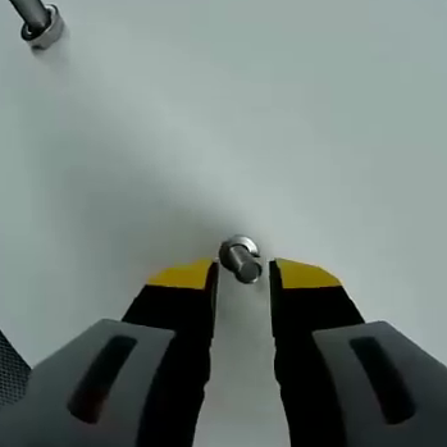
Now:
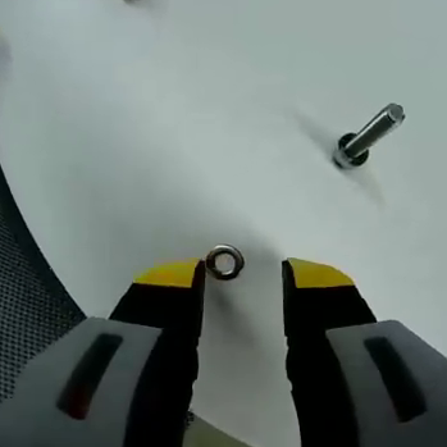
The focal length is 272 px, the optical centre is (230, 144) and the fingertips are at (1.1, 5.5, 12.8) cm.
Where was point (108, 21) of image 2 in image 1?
[17, 73]
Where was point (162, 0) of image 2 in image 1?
[67, 48]
